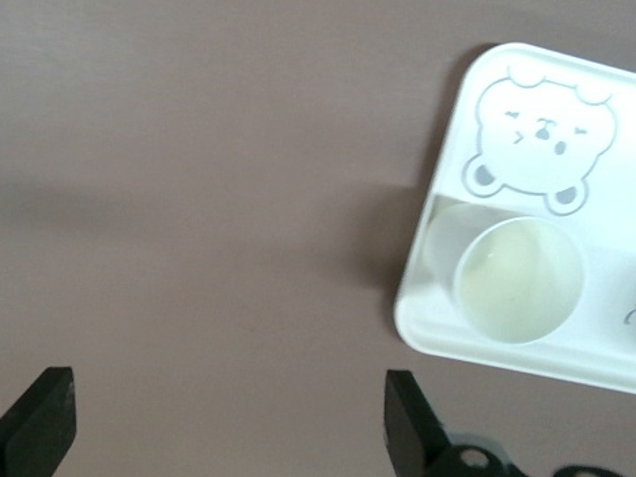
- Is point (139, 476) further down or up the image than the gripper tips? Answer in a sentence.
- Point (139, 476) is further down in the image.
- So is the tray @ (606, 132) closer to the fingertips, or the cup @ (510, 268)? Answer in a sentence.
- The cup is the nearer one.
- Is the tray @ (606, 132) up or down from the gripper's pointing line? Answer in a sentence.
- Go up.
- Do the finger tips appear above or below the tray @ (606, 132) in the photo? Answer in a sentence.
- The finger tips appear below the tray @ (606, 132) in the photo.
